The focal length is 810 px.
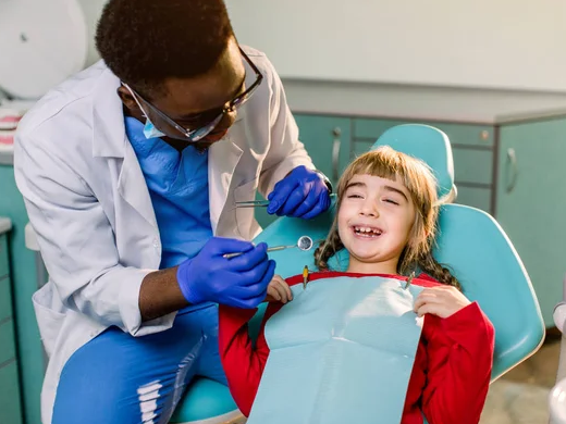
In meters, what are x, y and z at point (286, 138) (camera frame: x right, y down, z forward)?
(0.01, -0.17, 1.85)

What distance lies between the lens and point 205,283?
1350mm

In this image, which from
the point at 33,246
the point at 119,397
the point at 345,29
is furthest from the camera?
the point at 345,29

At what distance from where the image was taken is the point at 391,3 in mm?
3111

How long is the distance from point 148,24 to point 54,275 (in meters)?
0.55

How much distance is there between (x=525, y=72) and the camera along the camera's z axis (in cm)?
301

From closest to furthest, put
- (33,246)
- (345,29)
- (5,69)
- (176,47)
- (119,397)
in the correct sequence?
(176,47) < (119,397) < (33,246) < (5,69) < (345,29)

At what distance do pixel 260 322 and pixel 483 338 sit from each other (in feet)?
1.68

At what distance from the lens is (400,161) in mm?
1621

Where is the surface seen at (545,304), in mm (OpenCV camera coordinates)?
(942, 333, 2910)

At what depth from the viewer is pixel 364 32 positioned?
318 cm

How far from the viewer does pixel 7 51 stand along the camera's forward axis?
104 inches

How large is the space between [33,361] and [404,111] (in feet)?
4.90

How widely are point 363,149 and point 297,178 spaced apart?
46.3 inches

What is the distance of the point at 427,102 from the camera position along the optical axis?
3040 millimetres

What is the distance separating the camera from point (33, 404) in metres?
2.46

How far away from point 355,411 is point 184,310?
520mm

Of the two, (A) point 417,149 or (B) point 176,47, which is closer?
(B) point 176,47

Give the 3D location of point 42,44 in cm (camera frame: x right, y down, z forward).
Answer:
(-79, -55, 264)

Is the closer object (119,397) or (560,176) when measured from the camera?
(119,397)

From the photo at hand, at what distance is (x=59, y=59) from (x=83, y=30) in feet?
0.40

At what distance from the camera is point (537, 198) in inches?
111

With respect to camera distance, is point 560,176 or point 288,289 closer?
point 288,289
